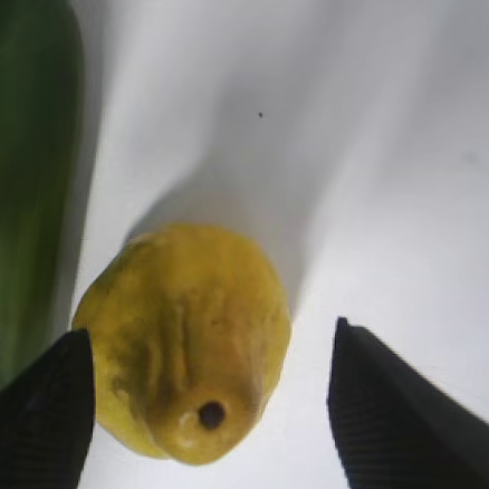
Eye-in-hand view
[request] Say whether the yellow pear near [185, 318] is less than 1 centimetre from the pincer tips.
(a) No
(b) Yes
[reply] a
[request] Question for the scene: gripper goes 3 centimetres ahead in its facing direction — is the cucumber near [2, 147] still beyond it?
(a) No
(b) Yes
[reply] b
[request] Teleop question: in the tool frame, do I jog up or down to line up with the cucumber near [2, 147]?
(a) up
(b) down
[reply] a
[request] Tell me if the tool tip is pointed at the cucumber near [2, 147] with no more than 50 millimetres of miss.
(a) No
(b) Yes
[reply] a
